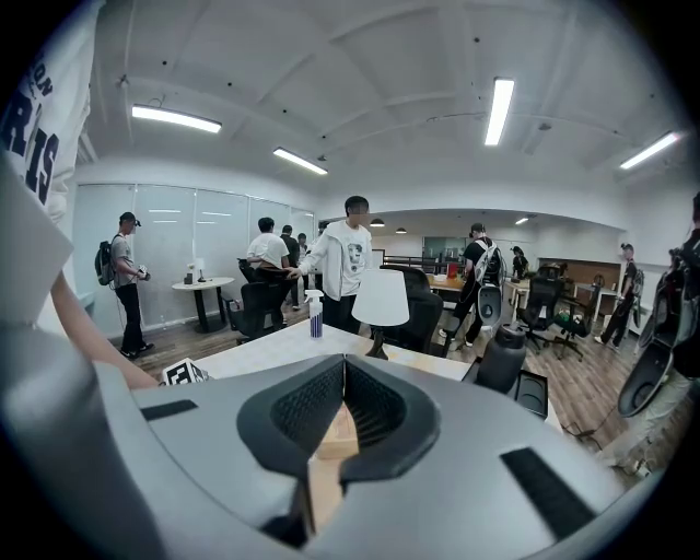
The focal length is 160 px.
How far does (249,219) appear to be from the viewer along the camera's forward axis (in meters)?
3.084

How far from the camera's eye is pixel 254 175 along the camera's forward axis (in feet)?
9.792

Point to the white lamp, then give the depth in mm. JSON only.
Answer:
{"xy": [382, 298], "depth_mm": 537}

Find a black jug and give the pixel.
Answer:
[504,354]

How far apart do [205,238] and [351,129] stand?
11.490ft

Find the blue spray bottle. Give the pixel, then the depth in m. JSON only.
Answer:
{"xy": [315, 311], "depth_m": 0.754}

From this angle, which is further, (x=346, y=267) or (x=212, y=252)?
(x=212, y=252)

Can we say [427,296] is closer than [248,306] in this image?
Yes

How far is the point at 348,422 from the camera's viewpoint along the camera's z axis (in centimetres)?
33.6

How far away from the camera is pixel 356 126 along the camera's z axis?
2.585 meters

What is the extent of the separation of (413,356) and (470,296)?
1688mm

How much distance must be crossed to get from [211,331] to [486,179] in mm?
5557

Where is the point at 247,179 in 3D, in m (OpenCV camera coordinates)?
(-2.120, -2.030, 2.890)

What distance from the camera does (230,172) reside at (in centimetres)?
256.1

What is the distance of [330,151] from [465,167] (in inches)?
115.44

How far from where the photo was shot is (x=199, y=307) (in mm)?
1970

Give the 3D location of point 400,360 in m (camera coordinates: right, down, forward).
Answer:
(0.216, 0.348, 0.621)

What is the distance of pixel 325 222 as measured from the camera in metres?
4.810

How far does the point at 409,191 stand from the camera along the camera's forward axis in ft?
10.713

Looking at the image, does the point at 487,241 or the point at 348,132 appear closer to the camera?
the point at 487,241
